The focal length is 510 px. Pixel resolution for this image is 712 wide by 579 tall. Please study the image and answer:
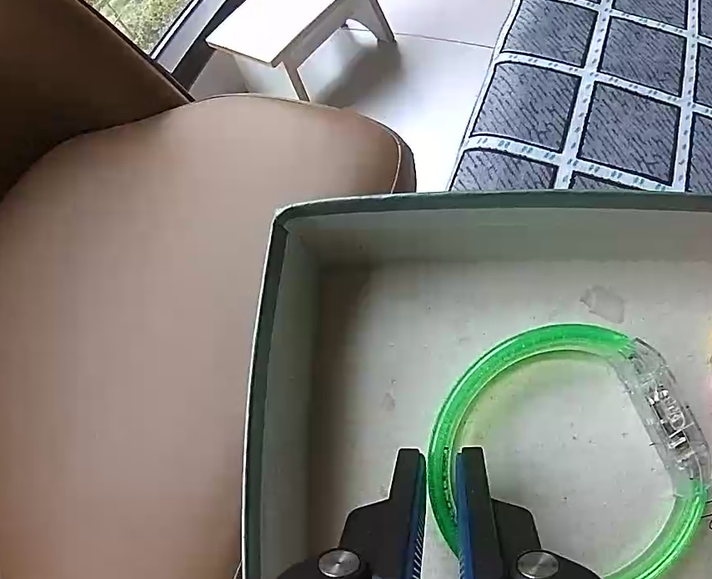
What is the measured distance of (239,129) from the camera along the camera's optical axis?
0.37 m

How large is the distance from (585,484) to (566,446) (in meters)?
0.01

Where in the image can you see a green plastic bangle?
(555, 455)

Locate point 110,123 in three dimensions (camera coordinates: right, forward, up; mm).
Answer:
(-229, 418, 152)

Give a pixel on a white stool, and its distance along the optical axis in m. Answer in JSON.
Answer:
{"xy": [305, 21], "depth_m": 0.748}

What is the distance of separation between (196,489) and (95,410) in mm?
103

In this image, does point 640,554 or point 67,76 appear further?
point 67,76

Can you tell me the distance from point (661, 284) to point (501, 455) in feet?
0.23

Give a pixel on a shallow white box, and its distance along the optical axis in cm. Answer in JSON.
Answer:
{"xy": [522, 238], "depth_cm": 13.7}

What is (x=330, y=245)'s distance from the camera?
14.7 cm

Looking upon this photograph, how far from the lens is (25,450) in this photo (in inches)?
13.27

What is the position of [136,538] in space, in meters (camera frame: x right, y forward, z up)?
(-0.150, 0.285, -0.155)

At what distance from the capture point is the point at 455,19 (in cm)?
94.4

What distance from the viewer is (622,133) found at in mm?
158

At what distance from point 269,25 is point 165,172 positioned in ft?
1.71

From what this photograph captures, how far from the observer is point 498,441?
5.24 inches

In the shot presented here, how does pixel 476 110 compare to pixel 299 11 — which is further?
pixel 299 11

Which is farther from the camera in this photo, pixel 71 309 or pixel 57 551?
pixel 71 309

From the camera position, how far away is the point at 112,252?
0.36 meters

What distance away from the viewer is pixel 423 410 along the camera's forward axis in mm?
142
